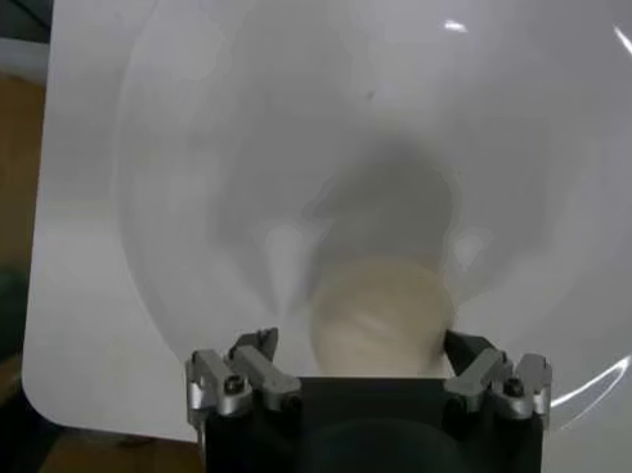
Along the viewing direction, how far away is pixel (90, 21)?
24.3 cm
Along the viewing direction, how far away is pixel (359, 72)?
23.3 cm
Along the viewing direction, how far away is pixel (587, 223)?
23.7 cm
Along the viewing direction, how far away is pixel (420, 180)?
24.0 cm
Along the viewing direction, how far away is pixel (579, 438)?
25.4 cm
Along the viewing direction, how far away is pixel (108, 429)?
26.4 cm
